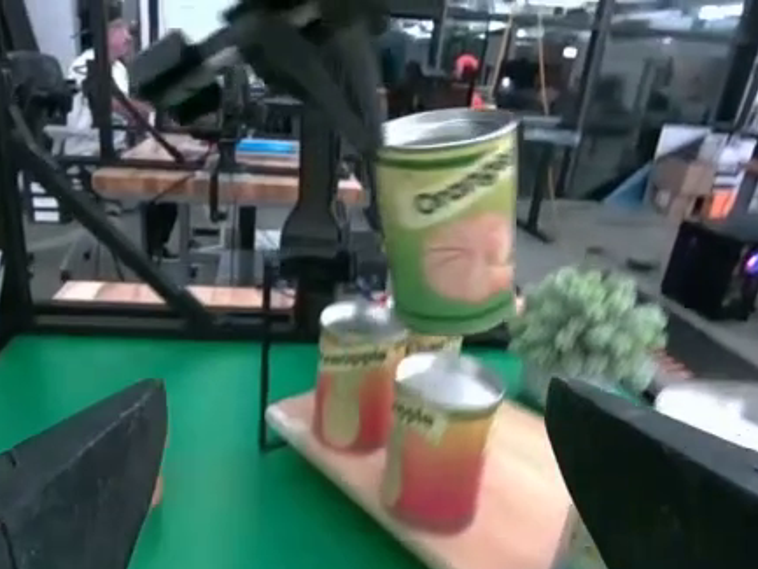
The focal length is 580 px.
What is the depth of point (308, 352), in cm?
68.8
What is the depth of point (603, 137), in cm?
488.8
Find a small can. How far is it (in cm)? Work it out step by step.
Location: (361, 326)
Edges: (353, 451), (365, 299)
Size in pixels = √((365 − 353)² + (451 − 299)²) = 152 px
Physical size ≈ 11.9 cm
Distance = focal length × physical size / size in pixels = 580 × 11.9 / 152 = 45.4 cm
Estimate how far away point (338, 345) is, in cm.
40.9
